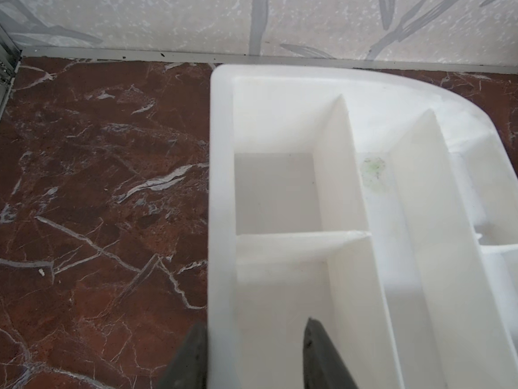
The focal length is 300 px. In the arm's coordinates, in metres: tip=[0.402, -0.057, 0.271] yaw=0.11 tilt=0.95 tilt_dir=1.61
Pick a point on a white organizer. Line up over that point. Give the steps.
White organizer: at (309, 144)
Where the gripper would land: (233, 334)
Gap right in the image ≈ 0.034 m
Gap up in the image ≈ 0.089 m
Image right, in the arm's axes = (cos(yaw), sin(yaw)) = (cos(0.11), sin(0.11)) = (0.994, 0.110)
Image up, in the arm's axes = (-sin(yaw), cos(yaw)) = (-0.110, 0.994)
Move = gap right · image right + gap up · image up = 0.034 · (0.994, 0.110) + 0.089 · (-0.110, 0.994) = (0.024, 0.092) m
New position = tip + move = (0.402, -0.057) + (0.024, 0.092) = (0.426, 0.035) m
Length of the move = √(0.024² + 0.092²) = 0.095 m
Lined up already (within 0.02 m)? 0.095 ≥ 0.02, so no
